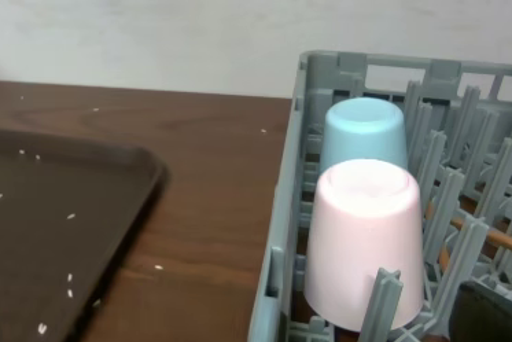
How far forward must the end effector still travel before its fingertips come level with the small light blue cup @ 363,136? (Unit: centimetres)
Roughly 21.3 centimetres.
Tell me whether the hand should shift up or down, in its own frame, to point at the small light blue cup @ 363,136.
Down.
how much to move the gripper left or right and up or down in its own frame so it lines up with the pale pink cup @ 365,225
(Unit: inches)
2.8 inches to the right; 2.3 inches down.
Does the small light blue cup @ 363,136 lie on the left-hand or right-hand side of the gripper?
Right.
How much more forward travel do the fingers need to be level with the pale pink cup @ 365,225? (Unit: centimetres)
Roughly 12.6 centimetres.
